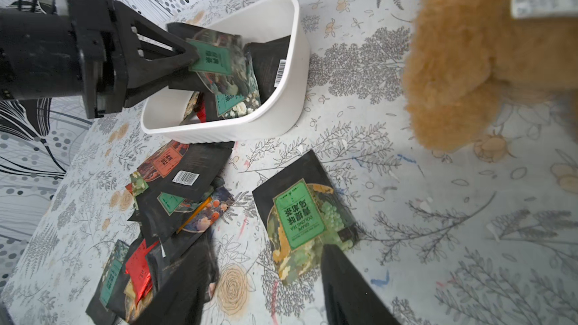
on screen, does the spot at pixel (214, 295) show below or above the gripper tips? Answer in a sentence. In the image, the spot at pixel (214, 295) is below the gripper tips.
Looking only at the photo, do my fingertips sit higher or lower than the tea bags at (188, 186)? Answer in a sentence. In the photo, the fingertips appear lower than the tea bags at (188, 186).
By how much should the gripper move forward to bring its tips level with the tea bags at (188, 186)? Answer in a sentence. The forward offset of the tea bags at (188, 186) from the gripper's fingertips along the approach axis is 5.8 inches.
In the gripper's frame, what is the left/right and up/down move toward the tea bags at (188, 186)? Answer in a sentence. In the gripper's frame, pointing the fingers straight at the tea bags at (188, 186) calls for a shift of 3.7 inches left and 3.4 inches down.
